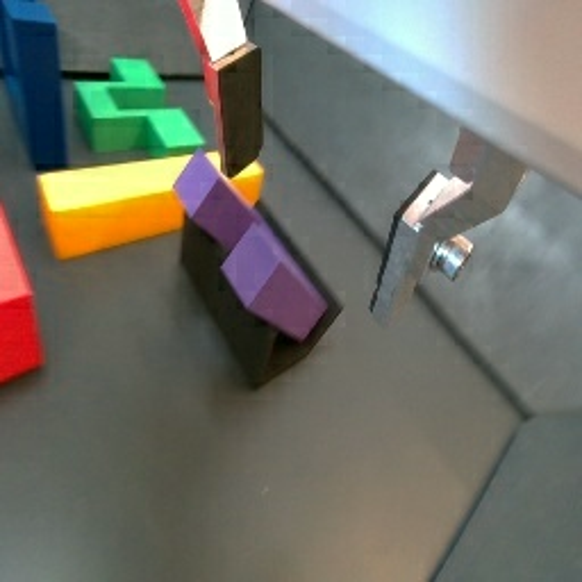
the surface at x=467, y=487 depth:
0.28 m
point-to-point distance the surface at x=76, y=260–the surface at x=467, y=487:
0.34 m
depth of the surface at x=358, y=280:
0.39 m
